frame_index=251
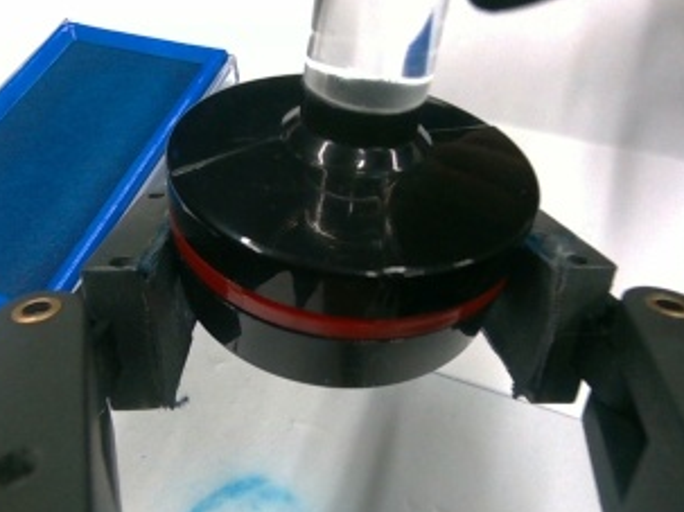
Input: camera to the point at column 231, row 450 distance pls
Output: 137 mm
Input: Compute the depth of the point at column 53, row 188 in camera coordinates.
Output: 168 mm
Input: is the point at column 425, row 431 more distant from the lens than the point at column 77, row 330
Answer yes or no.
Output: yes
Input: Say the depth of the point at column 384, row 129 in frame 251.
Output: 73 mm
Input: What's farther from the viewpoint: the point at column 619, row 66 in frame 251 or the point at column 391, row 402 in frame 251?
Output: the point at column 619, row 66 in frame 251
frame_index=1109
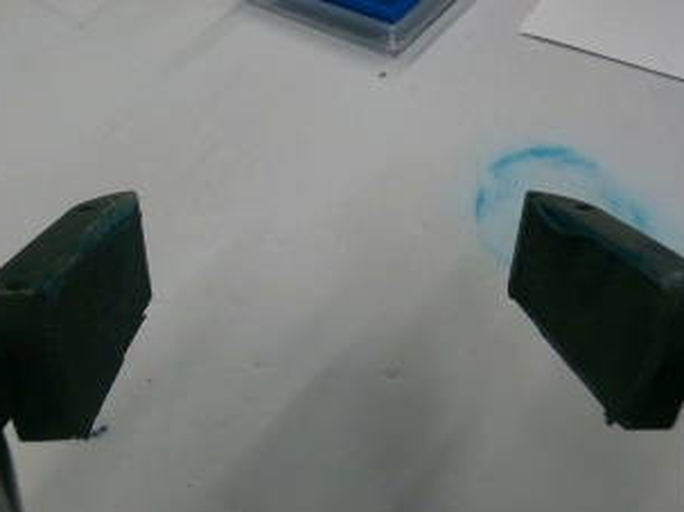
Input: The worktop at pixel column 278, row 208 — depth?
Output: 163 mm
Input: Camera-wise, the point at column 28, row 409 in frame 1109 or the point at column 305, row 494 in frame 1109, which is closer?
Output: the point at column 28, row 409 in frame 1109
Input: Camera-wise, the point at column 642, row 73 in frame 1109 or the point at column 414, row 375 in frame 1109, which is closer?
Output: the point at column 414, row 375 in frame 1109
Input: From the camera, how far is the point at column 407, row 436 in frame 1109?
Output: 122 mm
